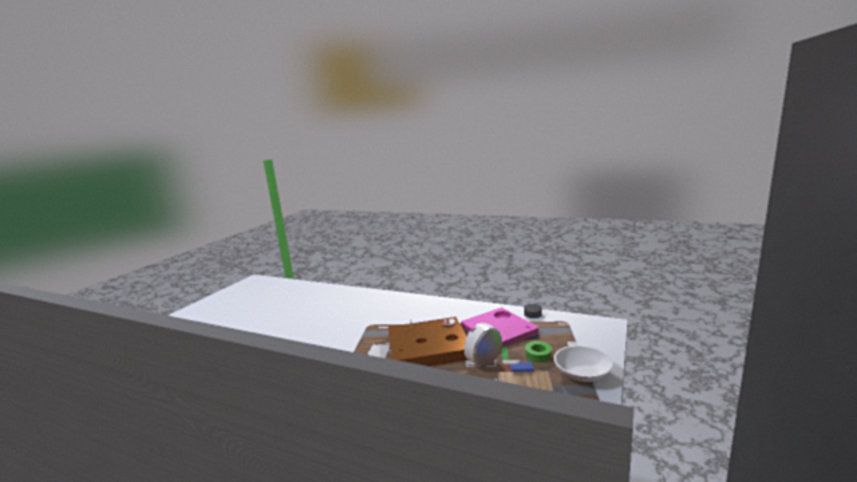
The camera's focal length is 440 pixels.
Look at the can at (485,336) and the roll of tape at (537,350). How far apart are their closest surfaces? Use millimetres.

51 millimeters

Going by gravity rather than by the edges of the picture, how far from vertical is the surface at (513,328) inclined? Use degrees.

89 deg

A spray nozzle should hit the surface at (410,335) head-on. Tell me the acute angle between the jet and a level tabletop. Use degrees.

89 deg

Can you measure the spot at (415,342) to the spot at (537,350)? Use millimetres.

267 millimeters

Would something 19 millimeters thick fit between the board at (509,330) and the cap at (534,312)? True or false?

True

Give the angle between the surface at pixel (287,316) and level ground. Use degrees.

0 deg

